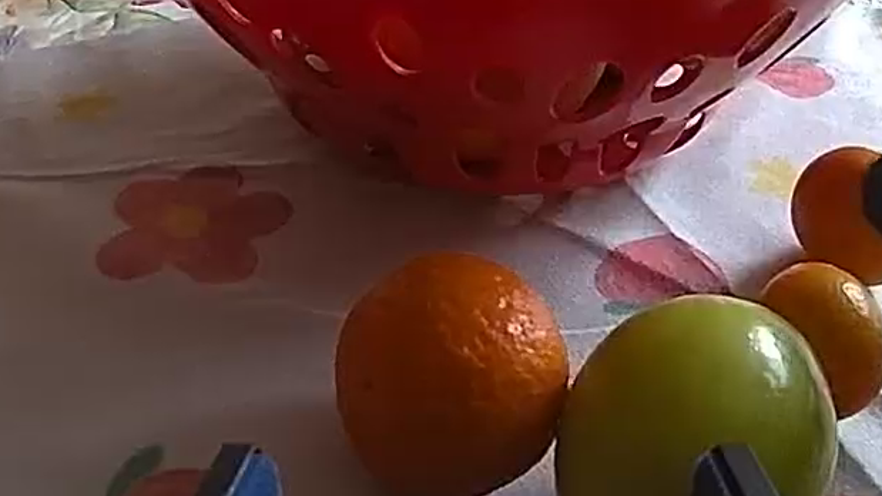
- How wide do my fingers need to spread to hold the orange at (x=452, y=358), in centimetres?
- Best guess: 4.1 cm.
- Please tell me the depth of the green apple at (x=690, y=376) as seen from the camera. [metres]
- The camera is 0.133 m from the green apple at (x=690, y=376).
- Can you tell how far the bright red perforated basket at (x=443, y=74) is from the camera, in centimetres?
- Depth: 17.4 cm.
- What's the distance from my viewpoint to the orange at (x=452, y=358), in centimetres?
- 14.3 cm, roughly.
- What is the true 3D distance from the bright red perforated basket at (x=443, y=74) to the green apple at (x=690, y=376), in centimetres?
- approx 8.0 cm
